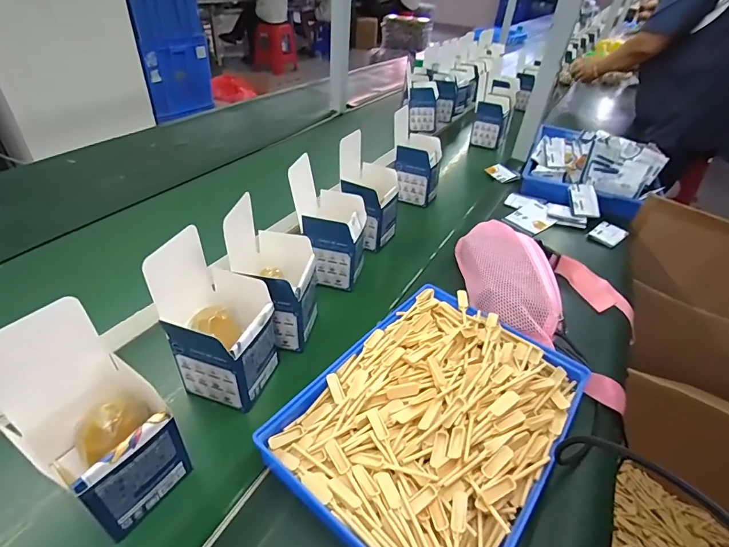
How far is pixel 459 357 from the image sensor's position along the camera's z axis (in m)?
0.46

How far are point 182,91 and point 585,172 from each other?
2308 millimetres

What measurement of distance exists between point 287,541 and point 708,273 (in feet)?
3.07

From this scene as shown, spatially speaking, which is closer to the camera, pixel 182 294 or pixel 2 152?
pixel 182 294

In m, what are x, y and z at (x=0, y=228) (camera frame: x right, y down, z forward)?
(-0.646, -0.080, 0.716)

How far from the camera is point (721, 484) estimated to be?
78.8cm

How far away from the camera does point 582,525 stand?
0.38m

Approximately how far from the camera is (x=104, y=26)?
6.123 ft

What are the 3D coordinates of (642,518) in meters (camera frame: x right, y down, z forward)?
(0.519, 0.458, 0.752)

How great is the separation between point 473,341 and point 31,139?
2092mm

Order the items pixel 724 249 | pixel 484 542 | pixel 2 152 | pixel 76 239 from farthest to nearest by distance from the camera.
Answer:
pixel 2 152
pixel 724 249
pixel 76 239
pixel 484 542

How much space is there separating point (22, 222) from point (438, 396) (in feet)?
2.61

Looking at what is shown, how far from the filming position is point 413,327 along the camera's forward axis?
0.51 m

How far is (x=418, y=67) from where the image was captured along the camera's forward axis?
1.40 metres

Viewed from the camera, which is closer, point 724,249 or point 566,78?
point 724,249

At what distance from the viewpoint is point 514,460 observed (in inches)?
14.90

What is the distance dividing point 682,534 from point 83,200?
1310 millimetres

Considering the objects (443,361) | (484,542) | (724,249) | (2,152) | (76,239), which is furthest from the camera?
(2,152)

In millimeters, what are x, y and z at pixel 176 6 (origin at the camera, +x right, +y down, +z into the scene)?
(-973, -1384, 2084)

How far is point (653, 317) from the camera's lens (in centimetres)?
88.8

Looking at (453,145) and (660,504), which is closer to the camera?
(660,504)

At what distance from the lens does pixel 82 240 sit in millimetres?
698

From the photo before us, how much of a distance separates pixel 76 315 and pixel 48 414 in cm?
8.7
